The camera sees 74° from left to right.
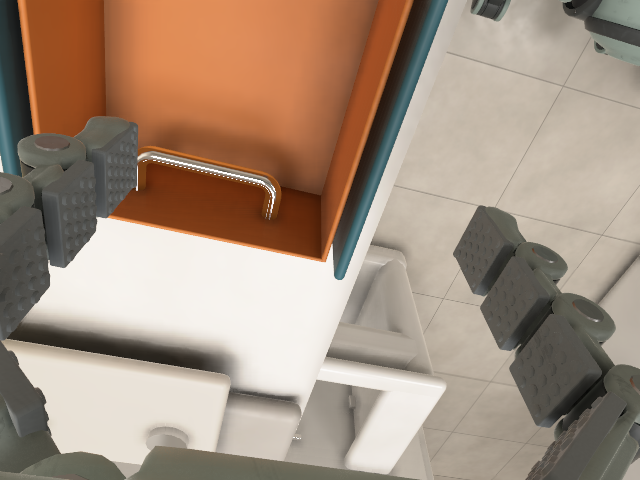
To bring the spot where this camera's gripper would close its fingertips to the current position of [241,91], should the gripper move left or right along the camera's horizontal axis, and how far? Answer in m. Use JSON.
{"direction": "left", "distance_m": 0.057}

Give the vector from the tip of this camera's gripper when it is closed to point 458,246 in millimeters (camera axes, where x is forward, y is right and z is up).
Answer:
(10, 55, -18)

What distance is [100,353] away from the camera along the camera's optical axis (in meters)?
0.518

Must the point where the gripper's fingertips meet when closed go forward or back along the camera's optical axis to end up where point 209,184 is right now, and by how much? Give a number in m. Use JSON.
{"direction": "forward", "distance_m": 0.199}

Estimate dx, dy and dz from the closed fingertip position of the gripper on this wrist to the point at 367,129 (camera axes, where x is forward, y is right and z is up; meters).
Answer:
(0.102, 0.031, 0.049)

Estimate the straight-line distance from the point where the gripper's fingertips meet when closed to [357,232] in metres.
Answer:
0.131

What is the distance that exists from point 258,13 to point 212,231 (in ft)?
0.513

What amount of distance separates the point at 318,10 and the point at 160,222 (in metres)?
0.184

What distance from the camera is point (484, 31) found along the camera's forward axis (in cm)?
109.2

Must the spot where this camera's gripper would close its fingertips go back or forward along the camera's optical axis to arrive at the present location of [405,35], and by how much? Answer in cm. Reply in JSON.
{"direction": "forward", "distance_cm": 9.3}

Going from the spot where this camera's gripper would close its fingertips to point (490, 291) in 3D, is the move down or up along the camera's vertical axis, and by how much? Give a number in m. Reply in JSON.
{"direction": "down", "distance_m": 0.032}

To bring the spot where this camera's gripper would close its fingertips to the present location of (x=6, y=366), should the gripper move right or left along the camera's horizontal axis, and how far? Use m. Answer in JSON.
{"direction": "left", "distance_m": 0.041}

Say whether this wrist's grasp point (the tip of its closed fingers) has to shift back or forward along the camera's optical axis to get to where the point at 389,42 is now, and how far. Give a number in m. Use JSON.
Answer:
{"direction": "forward", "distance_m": 0.083}

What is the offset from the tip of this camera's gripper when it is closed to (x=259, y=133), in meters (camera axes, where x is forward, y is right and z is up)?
(0.201, -0.046, 0.071)

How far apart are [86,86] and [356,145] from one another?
7.64 inches

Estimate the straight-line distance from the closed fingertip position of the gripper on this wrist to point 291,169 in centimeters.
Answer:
22.5

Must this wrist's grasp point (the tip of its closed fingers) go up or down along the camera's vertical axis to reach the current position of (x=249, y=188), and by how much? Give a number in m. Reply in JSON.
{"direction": "up", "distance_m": 0.027}

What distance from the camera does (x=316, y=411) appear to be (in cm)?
130.8

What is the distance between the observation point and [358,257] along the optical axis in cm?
45.7

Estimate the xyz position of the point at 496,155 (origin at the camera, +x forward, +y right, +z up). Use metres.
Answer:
(1.283, 0.529, 0.253)
